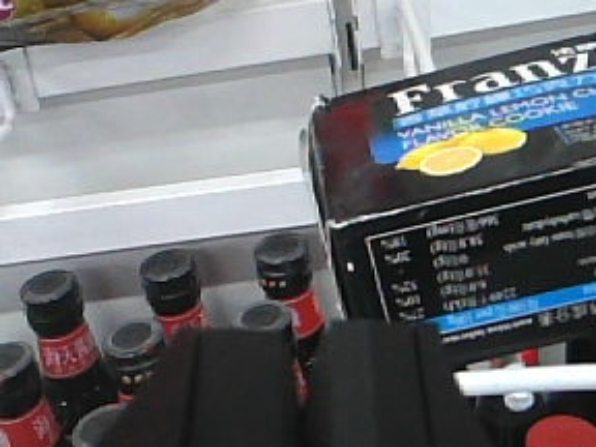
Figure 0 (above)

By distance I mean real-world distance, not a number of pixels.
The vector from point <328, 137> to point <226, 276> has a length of 356 mm.
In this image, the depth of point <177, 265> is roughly 562 mm.
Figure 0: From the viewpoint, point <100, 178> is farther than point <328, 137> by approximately 321 mm.
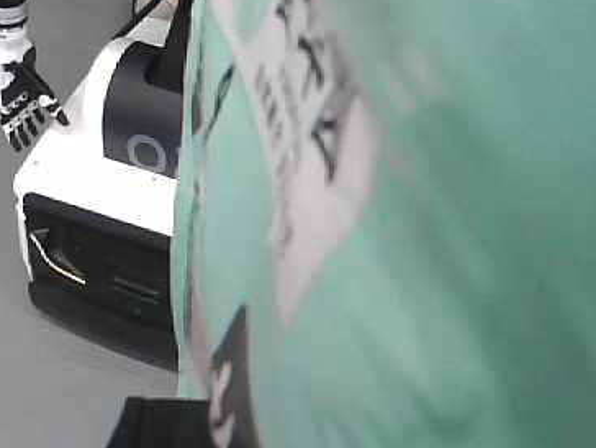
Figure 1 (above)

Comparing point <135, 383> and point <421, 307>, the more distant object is point <135, 383>.
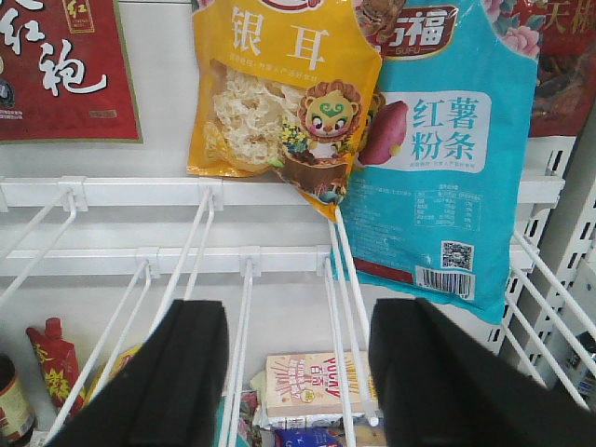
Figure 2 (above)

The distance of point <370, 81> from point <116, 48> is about 221 mm.
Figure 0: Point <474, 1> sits 499 mm from the camera.
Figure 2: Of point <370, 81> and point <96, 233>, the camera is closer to point <370, 81>.
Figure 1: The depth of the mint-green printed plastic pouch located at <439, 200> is 98 mm.
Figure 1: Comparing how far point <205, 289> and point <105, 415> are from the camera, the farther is point <105, 415>.
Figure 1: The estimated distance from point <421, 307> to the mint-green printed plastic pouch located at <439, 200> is 14 mm.
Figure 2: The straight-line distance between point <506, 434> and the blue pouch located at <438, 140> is 360 mm.
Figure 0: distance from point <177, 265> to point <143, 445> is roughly 474 mm
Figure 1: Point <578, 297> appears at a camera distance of 146 mm.
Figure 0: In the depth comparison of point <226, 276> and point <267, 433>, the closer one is point <267, 433>.
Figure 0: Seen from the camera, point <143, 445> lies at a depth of 91 mm.
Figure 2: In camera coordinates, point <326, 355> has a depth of 666 mm.
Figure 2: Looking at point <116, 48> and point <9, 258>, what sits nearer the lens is point <116, 48>.
